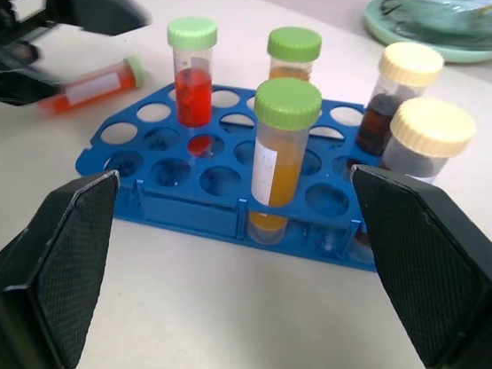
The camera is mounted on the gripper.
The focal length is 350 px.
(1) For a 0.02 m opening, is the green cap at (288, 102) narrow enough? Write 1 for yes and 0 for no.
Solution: 0
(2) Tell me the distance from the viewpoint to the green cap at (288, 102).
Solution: 0.170 m
